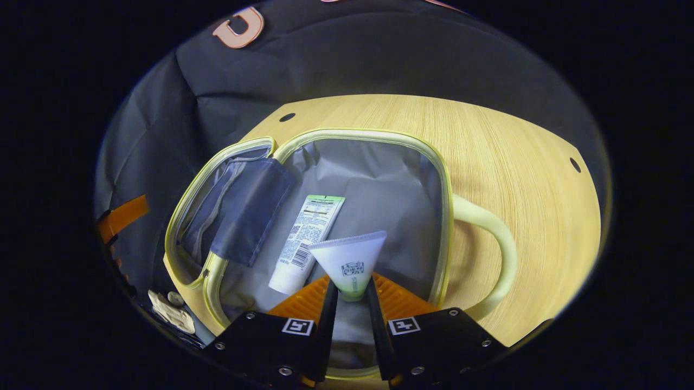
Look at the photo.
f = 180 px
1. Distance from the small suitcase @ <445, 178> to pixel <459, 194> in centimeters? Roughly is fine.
8 centimeters
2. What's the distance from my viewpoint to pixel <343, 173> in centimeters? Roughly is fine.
25 centimeters
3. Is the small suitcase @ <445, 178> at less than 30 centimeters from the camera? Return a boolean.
true
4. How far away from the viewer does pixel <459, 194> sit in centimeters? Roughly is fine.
20 centimeters
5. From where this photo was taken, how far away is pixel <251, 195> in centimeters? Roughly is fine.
18 centimeters
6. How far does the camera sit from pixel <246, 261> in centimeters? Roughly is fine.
17 centimeters
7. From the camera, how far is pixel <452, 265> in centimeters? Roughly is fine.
16 centimeters
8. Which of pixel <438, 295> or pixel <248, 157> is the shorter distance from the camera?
pixel <438, 295>
